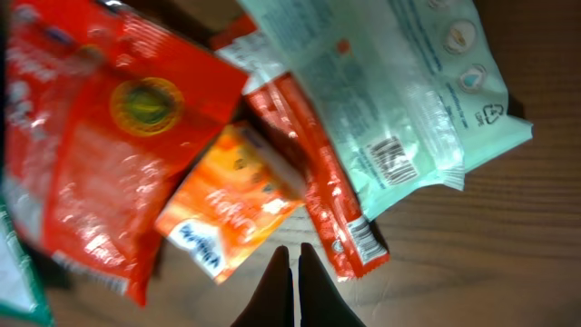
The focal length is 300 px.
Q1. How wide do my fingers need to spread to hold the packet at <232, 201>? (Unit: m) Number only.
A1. 0.048

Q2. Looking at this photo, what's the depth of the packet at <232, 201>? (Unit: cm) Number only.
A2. 14.0

